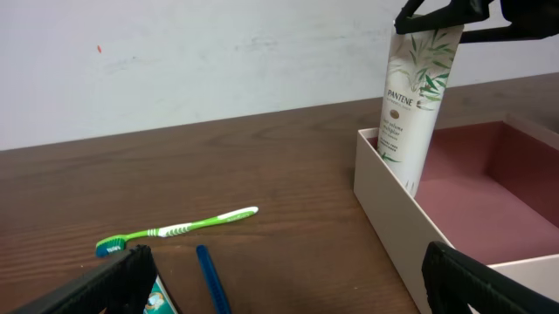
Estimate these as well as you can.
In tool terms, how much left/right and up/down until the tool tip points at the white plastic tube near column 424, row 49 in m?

0.115 to the right, 0.051 up

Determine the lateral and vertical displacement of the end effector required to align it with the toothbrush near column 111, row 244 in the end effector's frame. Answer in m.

0.190 to the left, 0.153 down

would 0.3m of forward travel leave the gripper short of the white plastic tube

no

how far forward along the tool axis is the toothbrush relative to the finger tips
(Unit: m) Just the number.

0.168

